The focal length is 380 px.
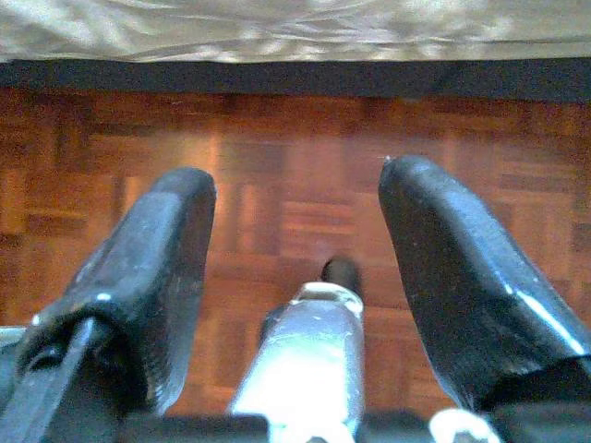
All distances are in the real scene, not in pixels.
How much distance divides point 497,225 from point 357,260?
0.64 m

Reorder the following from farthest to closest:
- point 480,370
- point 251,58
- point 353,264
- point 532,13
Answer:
point 353,264
point 251,58
point 532,13
point 480,370

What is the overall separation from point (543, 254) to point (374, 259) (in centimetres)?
31.2

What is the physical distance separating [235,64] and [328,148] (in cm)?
23.8

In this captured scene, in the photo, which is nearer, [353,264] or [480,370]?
[480,370]

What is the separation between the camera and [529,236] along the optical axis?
0.68 metres

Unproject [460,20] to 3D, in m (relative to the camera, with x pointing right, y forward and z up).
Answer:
(0.189, 0.417, 0.228)

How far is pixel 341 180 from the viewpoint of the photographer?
69.5cm

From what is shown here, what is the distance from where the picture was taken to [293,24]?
0.43 meters

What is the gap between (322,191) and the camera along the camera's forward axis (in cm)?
70.0

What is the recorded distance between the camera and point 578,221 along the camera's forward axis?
0.67m

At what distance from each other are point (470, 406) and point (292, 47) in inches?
19.12

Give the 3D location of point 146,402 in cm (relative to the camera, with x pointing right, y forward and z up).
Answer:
(-2.7, 6.5, -3.3)

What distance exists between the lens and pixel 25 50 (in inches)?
19.47

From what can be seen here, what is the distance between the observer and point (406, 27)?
0.43m

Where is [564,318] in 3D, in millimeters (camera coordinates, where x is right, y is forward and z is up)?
(41, 56, -15)

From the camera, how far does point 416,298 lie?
0.262 ft

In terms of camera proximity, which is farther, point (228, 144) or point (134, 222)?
point (228, 144)

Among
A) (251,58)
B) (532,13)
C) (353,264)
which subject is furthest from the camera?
(353,264)

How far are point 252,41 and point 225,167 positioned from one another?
29.5 cm

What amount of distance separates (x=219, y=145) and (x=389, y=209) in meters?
0.66

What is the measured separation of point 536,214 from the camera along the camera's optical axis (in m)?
0.67

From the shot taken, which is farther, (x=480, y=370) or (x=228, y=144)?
(x=228, y=144)
